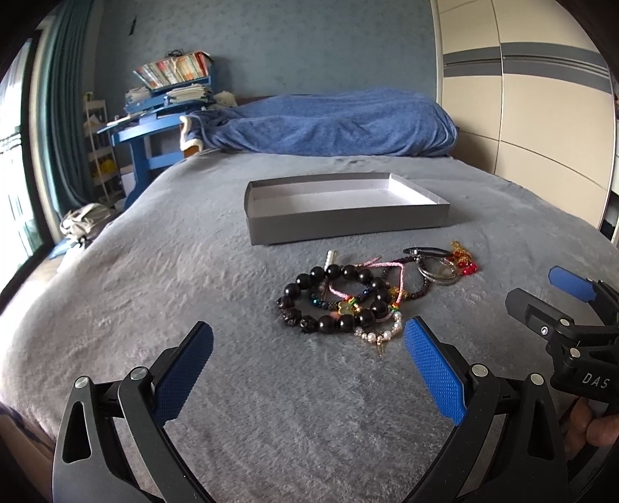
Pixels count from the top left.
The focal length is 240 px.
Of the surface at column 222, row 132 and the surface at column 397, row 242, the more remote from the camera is the surface at column 222, row 132.
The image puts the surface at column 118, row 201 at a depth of 1495 mm.
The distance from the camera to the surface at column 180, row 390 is 70 mm.
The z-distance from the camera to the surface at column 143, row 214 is 369 mm.
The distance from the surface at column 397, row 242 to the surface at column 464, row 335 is 156 mm.
